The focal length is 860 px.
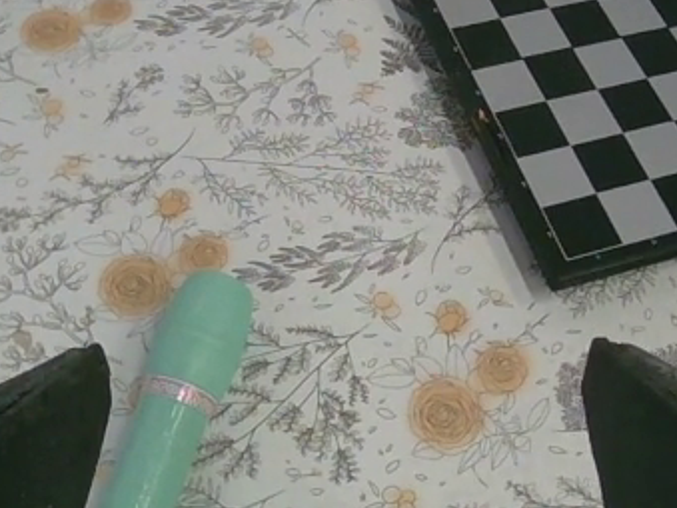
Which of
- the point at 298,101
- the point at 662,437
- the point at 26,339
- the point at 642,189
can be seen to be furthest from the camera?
the point at 298,101

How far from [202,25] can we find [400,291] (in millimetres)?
234

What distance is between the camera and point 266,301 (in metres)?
0.474

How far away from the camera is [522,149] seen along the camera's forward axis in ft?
1.667

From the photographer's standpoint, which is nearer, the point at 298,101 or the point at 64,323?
the point at 64,323

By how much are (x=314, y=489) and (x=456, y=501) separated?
0.070m

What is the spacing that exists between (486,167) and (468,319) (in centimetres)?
10.5

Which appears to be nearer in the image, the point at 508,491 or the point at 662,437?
the point at 662,437

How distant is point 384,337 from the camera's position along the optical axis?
18.34 inches

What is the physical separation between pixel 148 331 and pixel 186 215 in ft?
0.247

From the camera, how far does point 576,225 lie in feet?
1.588

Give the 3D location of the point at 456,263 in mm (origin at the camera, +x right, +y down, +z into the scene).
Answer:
(68, 5, 491)

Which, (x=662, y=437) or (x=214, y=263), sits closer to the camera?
(x=662, y=437)

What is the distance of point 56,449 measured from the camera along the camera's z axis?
0.414ft

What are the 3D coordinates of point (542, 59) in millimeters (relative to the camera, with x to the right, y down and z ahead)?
(130, -124, 545)

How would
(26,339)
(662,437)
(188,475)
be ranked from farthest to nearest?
(26,339)
(188,475)
(662,437)

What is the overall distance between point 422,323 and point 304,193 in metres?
0.107

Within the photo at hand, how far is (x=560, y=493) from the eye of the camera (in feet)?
1.401

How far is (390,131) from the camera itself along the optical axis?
536 millimetres

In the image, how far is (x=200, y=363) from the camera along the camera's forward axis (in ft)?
1.354

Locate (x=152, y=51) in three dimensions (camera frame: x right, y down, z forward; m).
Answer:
(-0.121, -0.132, 0.561)

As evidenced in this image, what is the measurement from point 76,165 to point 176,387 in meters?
0.177

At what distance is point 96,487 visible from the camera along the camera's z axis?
41.3 centimetres
